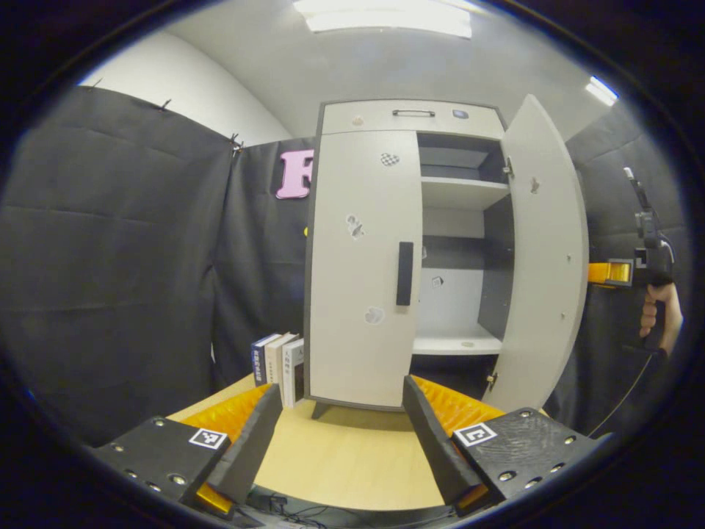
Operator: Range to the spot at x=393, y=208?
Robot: 51.3cm.
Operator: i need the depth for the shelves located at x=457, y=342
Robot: The depth is 56.1cm.
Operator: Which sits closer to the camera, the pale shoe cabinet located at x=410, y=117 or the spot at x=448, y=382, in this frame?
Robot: It's the pale shoe cabinet located at x=410, y=117.
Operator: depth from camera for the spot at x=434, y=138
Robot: Looks like 53.1cm.
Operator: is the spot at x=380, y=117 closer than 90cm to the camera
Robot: yes
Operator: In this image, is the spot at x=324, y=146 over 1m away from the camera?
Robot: no
